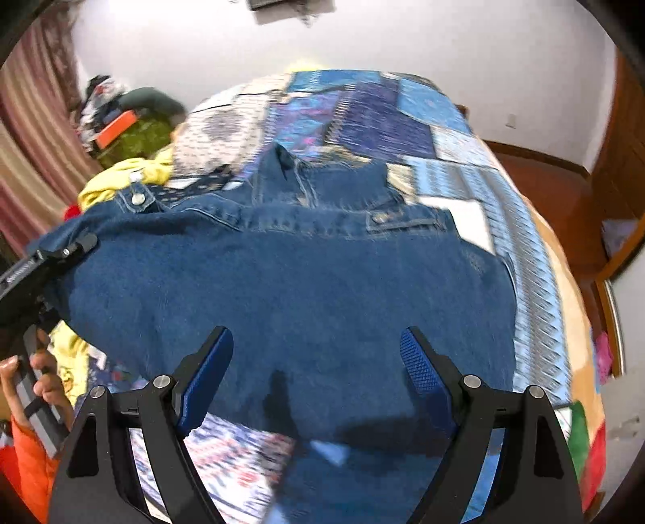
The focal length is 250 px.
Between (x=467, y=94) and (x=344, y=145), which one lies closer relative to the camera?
(x=344, y=145)

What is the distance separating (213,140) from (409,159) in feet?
1.50

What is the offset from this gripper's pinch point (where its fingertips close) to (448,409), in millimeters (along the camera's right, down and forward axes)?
(41, 8, -70)

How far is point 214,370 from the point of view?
85mm

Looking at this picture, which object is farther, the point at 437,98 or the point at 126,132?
the point at 126,132

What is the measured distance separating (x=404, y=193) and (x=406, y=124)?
0.804 ft

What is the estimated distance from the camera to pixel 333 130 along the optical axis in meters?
0.42

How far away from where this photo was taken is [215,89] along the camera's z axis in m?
1.21

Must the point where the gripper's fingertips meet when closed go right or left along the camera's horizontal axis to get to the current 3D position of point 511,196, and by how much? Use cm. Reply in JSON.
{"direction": "right", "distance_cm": 30.8}

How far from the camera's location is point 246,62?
1056 millimetres

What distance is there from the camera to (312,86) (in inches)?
21.44

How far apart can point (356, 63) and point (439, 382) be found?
1.50 metres

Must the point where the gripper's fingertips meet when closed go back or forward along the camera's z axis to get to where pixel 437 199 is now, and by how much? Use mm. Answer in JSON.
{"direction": "forward", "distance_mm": 179}

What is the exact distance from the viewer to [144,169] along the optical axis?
472mm

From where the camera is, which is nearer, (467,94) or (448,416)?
(448,416)

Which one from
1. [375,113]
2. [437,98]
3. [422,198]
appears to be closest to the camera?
[422,198]

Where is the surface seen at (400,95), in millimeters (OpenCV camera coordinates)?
(215, -421, 480)

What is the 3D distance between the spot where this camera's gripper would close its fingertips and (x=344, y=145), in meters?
0.38

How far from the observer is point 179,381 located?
0.07 metres

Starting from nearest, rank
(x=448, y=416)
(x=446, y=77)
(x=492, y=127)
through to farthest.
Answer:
(x=448, y=416)
(x=446, y=77)
(x=492, y=127)

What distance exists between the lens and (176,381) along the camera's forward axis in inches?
2.65

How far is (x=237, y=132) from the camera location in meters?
0.53

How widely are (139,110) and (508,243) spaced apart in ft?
6.05

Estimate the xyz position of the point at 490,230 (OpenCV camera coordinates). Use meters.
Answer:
(0.224, -0.045, 0.253)

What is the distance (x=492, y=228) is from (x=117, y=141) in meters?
1.80

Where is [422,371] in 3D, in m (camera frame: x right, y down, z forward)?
(0.043, 0.041, 0.084)

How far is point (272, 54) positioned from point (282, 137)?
42.50 inches
